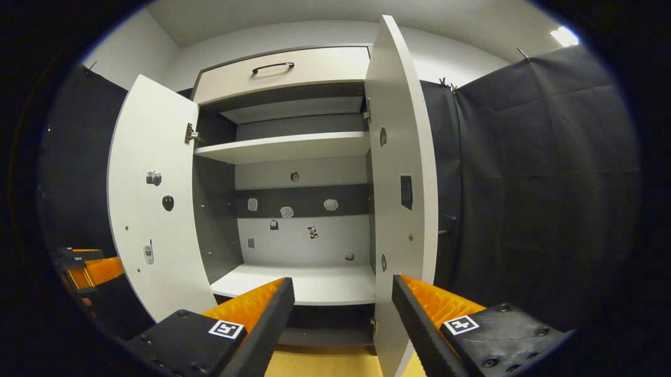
(1) How far into the scene is the surface at (439, 87), counting from the camera, in m?
Solution: It's roughly 1.009 meters from the lens.
(2) What is the depth value of the shoe cabinet @ (287, 69), in m?
Solution: Looks like 0.435 meters.
(3) What's the camera depth reading for the white shelves @ (284, 145), in m?
Solution: The white shelves @ (284, 145) sits about 0.496 meters away.
(4) What's the distance from my viewpoint to the surface at (220, 263), in m?
Solution: It's 0.558 meters away.
(5) how far away is the surface at (417, 206) from the camera in this shot
Give it in m.
Solution: 0.194 meters from the camera.
(6) Farther one, the surface at (269, 174) or the surface at (304, 327)?
Solution: The surface at (269, 174) is farther.
